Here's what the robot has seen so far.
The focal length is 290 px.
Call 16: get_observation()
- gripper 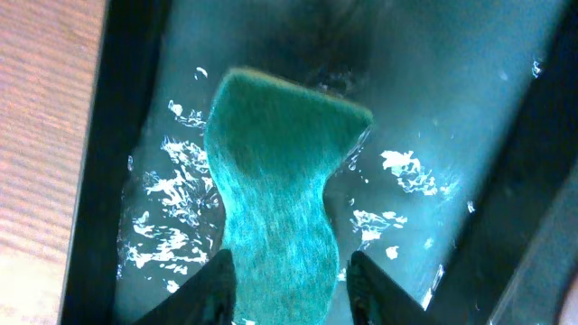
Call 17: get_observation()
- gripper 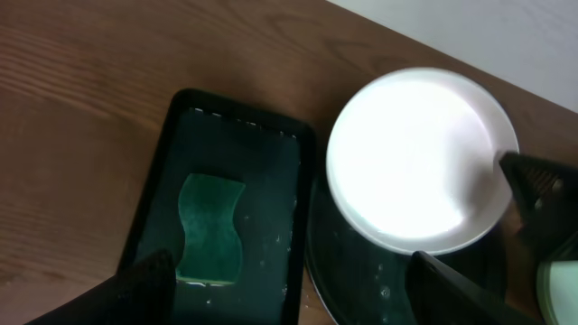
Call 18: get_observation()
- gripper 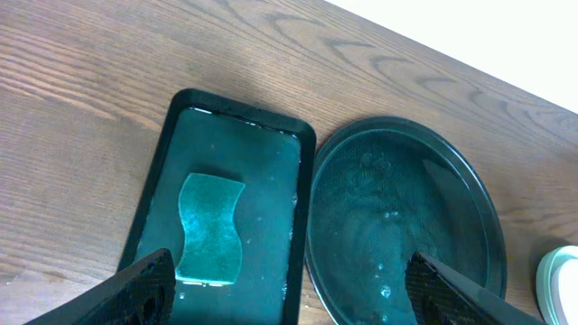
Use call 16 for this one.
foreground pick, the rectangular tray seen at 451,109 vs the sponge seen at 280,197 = sponge
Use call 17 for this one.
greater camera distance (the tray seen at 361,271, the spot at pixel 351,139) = tray seen at 361,271
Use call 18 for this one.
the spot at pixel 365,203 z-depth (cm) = 43
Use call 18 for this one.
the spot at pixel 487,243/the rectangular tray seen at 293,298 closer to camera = rectangular tray seen at 293,298
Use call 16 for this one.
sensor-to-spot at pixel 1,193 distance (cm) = 15
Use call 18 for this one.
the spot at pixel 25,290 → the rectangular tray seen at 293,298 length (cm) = 27
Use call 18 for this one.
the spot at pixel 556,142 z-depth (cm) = 66
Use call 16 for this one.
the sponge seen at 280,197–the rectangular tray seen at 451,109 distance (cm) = 10
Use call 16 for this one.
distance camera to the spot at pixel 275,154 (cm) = 12
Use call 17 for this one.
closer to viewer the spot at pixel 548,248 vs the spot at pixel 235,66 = spot at pixel 548,248
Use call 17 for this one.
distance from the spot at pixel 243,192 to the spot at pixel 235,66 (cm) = 19
